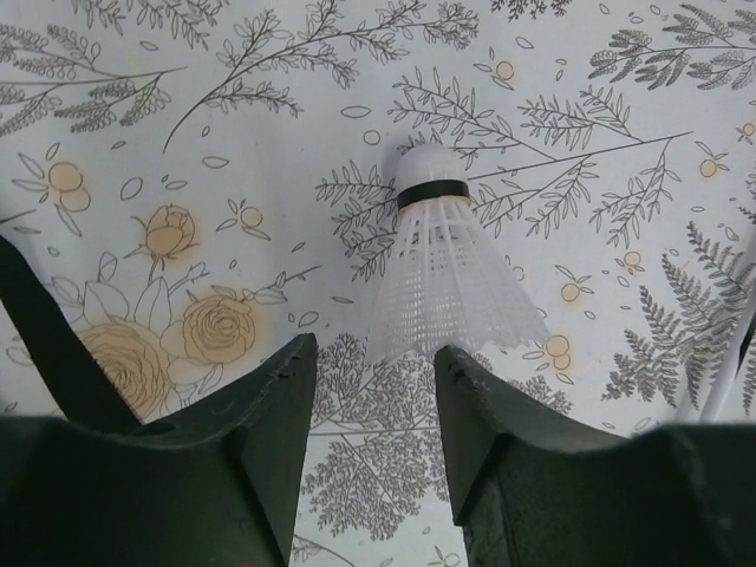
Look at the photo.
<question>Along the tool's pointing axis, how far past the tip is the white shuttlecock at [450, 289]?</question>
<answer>approx. 0.022 meters</answer>
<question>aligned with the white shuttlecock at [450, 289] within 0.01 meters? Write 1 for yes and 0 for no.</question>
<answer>0</answer>
